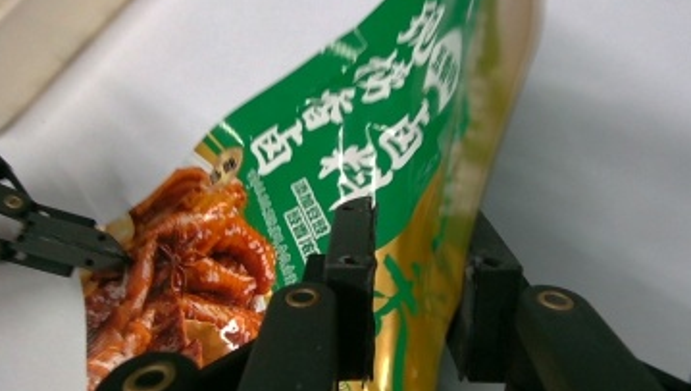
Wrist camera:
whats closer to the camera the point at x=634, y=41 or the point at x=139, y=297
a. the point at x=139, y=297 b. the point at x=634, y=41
b.

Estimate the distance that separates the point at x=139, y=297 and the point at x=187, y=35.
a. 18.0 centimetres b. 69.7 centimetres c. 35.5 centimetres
a.

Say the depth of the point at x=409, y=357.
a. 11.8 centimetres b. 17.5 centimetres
a.

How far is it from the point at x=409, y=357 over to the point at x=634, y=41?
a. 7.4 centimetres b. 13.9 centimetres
b.

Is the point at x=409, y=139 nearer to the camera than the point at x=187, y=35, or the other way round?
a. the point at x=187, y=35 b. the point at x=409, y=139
b.

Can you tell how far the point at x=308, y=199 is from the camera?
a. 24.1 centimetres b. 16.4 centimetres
b.

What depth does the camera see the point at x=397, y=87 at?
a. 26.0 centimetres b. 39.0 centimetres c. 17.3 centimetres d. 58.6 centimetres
c.

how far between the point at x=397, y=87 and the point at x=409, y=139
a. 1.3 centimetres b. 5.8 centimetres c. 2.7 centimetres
c.

